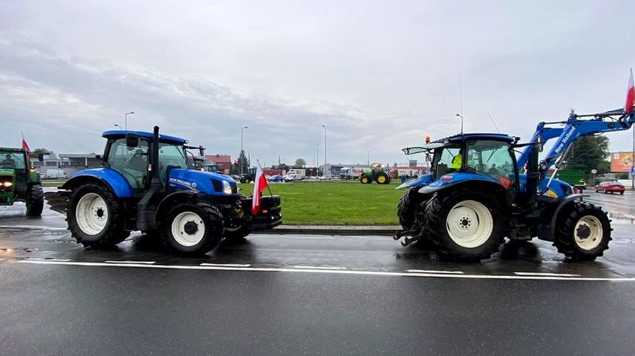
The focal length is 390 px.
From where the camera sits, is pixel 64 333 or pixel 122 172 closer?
pixel 64 333

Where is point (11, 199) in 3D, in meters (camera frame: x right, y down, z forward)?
(-10.72, 0.76, 13.69)

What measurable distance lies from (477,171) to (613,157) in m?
74.6

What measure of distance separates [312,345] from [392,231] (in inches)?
271

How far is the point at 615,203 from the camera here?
22814 mm

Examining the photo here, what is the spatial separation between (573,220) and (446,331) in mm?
4457

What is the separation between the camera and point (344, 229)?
10234 millimetres

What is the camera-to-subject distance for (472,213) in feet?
23.1

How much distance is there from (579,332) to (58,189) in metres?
9.15

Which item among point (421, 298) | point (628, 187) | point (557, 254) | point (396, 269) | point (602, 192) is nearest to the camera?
point (421, 298)

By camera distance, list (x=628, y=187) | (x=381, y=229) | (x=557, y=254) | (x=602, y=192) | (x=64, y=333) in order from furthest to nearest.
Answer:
(x=628, y=187) → (x=602, y=192) → (x=381, y=229) → (x=557, y=254) → (x=64, y=333)

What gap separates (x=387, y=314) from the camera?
4179 mm

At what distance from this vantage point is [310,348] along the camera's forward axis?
3.39m

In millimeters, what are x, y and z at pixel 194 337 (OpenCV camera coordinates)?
(-1134, 1469, 3601)

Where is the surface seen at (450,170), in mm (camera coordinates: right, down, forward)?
(2578, -142, 7565)

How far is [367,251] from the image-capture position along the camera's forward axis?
7.60 m

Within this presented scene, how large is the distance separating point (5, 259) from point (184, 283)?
12.1 ft

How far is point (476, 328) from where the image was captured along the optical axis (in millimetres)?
3859

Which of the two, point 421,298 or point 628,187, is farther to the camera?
point 628,187

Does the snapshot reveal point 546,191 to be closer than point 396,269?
No

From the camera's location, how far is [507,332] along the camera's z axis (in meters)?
3.77

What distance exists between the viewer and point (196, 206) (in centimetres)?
703

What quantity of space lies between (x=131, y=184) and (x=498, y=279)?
272 inches
